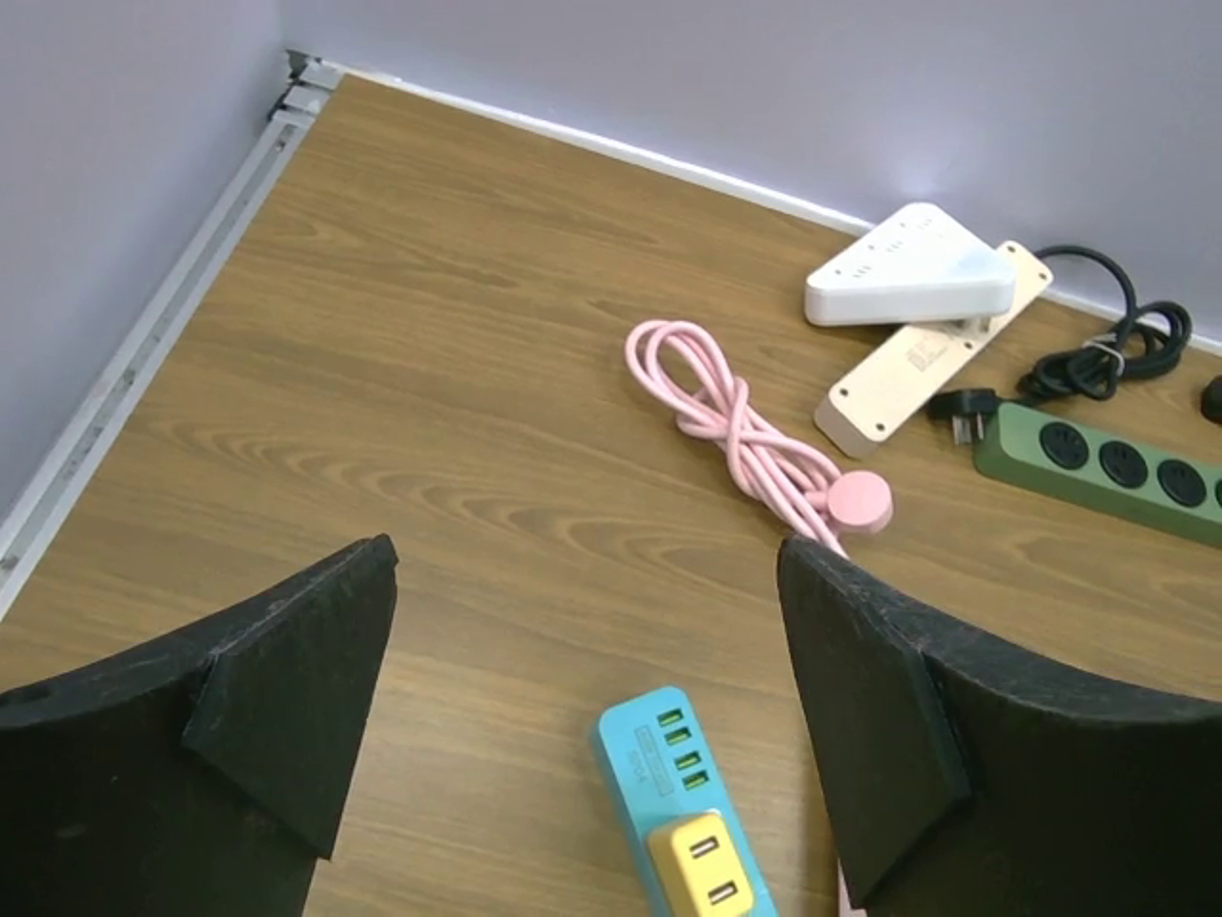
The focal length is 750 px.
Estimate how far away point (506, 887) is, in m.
0.349
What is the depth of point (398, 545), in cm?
41.0
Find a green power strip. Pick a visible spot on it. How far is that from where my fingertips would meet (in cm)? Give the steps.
Where the fingertips would meet: at (586, 550), depth ≈ 14.9 cm
Green power strip: at (1083, 467), depth ≈ 49.7 cm
Ahead = object depth - fingertip depth = 49.7 - 14.9 = 34.8 cm
Right of the fingertips ≈ 32.0 cm
Down from the fingertips ≈ -1.8 cm
Distance = sqrt(ahead^2 + right^2 + down^2) = sqrt(34.8^2 + 32.0^2 + (-1.8)^2) = 47.3 cm
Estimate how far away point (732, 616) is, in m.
0.431
